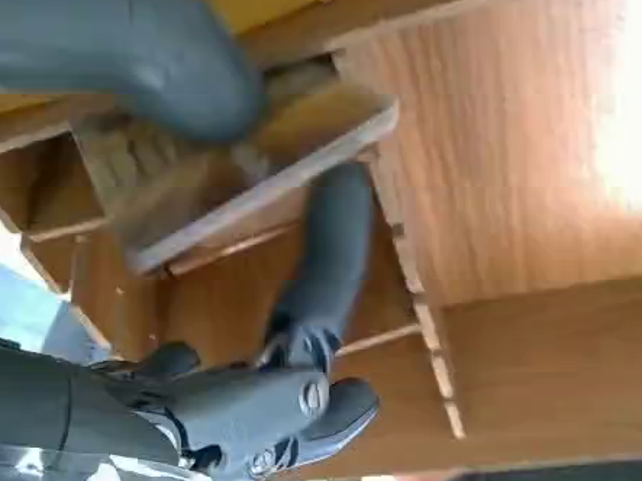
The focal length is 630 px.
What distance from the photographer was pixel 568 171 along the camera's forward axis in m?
0.205

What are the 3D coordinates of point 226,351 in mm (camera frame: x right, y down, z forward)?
(-32, 37, 209)

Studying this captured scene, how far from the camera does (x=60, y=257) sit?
18.3cm

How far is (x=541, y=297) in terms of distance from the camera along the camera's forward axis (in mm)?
241

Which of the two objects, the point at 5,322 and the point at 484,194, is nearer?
the point at 484,194

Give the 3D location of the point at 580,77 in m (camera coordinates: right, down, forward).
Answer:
(0.073, -0.046, 0.183)

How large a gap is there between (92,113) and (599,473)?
30.50 inches

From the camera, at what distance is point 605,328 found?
230mm

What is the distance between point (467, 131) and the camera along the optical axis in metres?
0.196

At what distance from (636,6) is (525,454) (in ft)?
0.471

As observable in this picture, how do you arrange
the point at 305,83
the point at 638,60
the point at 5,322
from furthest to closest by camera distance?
the point at 5,322, the point at 638,60, the point at 305,83

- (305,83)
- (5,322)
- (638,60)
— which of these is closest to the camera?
(305,83)

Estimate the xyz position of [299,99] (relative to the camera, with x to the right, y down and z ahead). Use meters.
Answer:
(-0.005, -0.029, 0.127)

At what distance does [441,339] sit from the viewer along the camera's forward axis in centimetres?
20.7

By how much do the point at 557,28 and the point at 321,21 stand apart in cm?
7.7

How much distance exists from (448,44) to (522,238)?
8.1 centimetres

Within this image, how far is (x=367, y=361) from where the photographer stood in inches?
9.85

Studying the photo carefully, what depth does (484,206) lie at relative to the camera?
216 millimetres

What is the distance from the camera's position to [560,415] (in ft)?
0.727

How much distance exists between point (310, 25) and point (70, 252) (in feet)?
0.353

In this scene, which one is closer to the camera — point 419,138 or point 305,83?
point 305,83

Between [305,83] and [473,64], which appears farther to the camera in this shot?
[473,64]
